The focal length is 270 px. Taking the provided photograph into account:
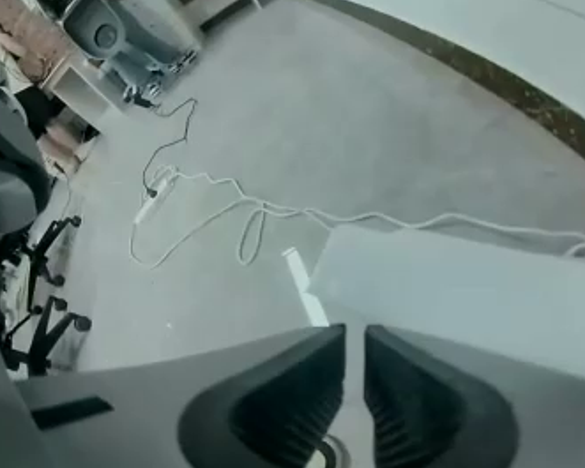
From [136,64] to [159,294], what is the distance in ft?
6.88

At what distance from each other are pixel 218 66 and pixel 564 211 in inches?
71.07

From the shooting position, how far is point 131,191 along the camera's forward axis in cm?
124.2

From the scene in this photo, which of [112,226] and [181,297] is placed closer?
[181,297]

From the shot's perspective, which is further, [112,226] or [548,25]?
[112,226]

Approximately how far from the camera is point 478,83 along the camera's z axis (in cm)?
52.2

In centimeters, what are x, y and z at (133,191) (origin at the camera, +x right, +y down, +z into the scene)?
(-76.8, -18.1, 123.0)

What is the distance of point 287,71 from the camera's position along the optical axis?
1024 mm

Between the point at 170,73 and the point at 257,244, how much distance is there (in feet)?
6.30

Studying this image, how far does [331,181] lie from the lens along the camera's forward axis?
0.66 m

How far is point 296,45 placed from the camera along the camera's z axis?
111.6 centimetres

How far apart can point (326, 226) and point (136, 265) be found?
0.75 m

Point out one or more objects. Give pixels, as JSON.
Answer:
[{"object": "white panel", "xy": [568, 304]}]

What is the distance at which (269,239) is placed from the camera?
0.69 m

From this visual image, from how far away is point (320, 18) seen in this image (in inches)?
45.07

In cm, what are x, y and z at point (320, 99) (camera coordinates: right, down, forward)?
(8.2, -45.3, 82.4)

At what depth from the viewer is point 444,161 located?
50.8 cm

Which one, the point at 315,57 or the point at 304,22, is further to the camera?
the point at 304,22
